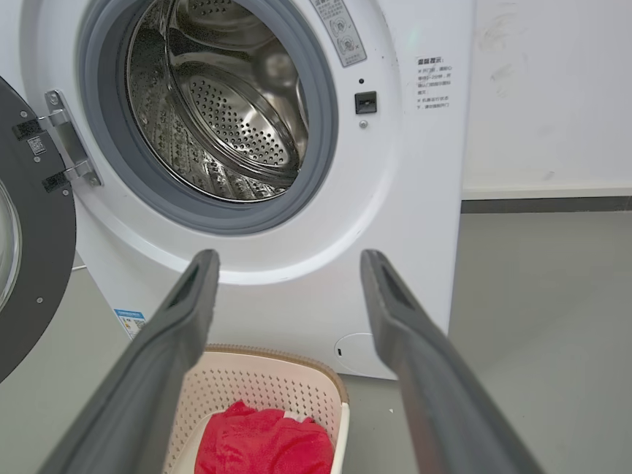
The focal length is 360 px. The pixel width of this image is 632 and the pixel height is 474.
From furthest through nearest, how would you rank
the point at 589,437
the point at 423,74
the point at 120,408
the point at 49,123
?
1. the point at 589,437
2. the point at 49,123
3. the point at 423,74
4. the point at 120,408

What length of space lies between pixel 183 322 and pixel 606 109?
3.544 feet

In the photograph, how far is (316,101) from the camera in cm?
39.7

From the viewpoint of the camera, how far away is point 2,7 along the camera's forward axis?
0.380m

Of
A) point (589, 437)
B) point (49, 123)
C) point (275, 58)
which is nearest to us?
point (49, 123)

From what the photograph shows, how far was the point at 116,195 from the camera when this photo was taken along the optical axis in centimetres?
52.9

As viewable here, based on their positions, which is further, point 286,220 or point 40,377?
point 40,377

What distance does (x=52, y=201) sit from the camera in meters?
0.461

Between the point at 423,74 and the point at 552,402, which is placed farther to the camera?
the point at 552,402

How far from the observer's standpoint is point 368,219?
451mm

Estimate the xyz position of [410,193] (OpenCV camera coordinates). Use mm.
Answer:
(105, -49, 416)

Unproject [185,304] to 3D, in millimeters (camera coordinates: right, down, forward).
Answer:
(-33, 17, 88)

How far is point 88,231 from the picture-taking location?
0.563m

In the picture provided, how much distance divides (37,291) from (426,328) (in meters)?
0.558

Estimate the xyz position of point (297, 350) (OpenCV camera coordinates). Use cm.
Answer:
(-3.4, 19.6, 62.0)

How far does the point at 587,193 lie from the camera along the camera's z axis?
0.952 m

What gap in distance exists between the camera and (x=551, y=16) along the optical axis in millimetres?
778

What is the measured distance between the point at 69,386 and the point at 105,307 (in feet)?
0.811

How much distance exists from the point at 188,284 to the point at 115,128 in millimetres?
491

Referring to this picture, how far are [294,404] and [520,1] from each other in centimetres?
91.1

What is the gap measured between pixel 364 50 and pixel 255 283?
345 mm

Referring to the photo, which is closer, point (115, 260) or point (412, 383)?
point (412, 383)

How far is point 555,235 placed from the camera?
92.9 centimetres
